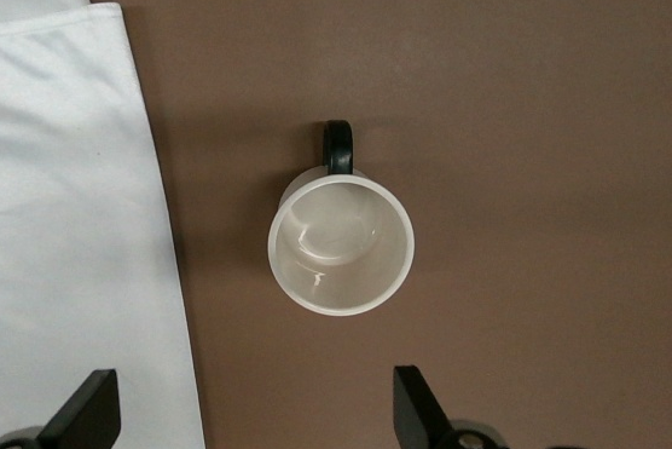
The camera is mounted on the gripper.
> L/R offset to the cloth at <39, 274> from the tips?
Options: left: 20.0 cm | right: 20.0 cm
left: 20.0 cm
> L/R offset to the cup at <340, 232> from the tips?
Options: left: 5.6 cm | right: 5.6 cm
right: 5.6 cm
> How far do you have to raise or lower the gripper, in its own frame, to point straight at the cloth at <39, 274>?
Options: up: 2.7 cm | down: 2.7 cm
down: 2.7 cm
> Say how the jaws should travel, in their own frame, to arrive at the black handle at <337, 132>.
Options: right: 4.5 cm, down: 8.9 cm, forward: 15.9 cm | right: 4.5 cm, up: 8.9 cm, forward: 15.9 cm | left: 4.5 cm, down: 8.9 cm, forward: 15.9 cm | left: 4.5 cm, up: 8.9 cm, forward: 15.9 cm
right: 4.5 cm, up: 8.9 cm, forward: 15.9 cm
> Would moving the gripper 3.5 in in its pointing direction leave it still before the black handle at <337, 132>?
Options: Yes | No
Yes
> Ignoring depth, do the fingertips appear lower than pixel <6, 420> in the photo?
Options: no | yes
no
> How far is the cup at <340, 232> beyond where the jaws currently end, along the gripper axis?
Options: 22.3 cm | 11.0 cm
22.3 cm
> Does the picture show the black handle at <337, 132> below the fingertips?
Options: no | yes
no
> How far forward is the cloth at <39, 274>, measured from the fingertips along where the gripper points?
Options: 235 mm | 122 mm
235 mm
